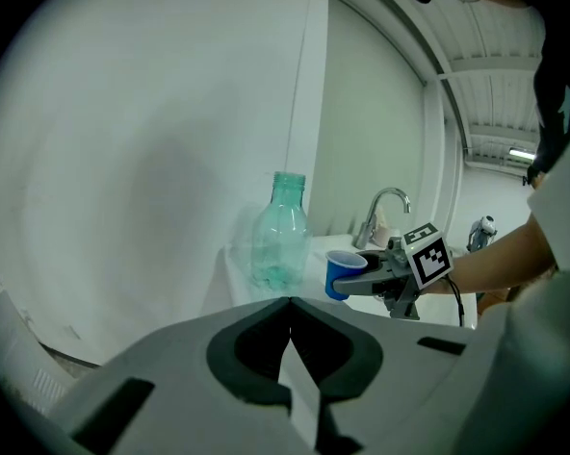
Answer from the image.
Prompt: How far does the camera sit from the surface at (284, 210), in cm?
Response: 27.2 cm

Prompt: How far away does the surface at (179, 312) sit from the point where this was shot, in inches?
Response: 14.5 in

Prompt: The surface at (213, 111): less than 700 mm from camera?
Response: yes

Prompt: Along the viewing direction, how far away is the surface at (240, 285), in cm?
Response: 27.6 cm

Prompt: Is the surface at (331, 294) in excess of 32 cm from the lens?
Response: no

